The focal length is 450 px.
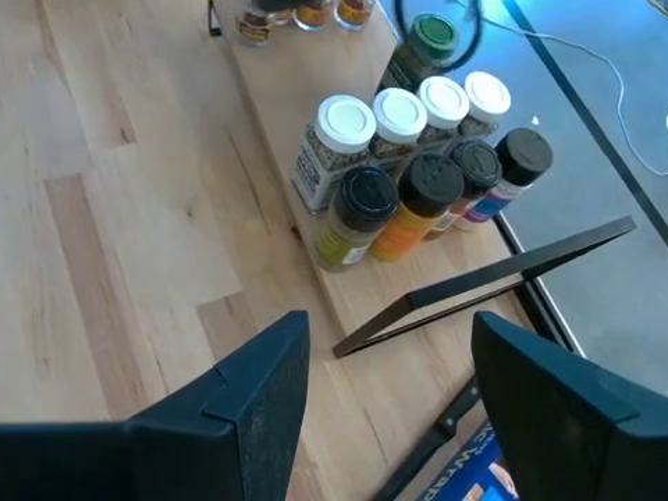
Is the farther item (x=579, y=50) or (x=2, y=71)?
(x=579, y=50)

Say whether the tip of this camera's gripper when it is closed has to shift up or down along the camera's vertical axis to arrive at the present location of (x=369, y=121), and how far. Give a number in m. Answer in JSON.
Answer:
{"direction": "up", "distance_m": 0.115}

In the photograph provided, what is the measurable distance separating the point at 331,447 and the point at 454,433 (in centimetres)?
11.3

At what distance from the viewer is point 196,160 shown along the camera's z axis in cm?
46.1

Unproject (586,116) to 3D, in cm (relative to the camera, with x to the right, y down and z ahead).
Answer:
(108.2, -57.5, 188.0)

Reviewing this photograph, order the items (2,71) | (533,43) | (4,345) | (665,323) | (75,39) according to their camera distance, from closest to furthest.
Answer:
(4,345) < (2,71) < (75,39) < (665,323) < (533,43)

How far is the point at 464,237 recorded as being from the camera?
0.447 m

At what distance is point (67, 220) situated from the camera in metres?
0.407

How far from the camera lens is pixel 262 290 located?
0.425m

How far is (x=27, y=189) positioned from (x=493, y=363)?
44.9 cm

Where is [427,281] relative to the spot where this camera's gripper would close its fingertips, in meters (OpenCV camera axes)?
(0.074, 0.010, 0.311)

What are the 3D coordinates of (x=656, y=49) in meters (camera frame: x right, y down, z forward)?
(1.640, -1.024, 2.215)

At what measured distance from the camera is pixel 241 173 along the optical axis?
0.468m

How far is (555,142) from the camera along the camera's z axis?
177.0 centimetres

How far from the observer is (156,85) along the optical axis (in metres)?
0.484

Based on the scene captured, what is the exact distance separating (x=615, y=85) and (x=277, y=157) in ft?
7.176

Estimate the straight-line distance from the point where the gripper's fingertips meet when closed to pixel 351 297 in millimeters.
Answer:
288

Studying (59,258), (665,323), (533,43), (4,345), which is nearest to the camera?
(4,345)

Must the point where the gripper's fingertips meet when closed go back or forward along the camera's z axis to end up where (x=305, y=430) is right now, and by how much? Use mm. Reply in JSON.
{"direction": "forward", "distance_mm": 278}

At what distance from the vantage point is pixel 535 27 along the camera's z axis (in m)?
2.048

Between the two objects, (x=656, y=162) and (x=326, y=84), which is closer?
(x=326, y=84)

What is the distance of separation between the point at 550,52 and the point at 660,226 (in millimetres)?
905

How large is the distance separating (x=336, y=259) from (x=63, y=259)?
0.236 m

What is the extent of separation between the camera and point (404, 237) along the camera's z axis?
0.370 m

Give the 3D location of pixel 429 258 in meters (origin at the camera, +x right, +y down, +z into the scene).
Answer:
(0.092, 0.007, 0.429)

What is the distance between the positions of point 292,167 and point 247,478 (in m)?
0.385

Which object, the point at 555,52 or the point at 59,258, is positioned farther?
the point at 555,52
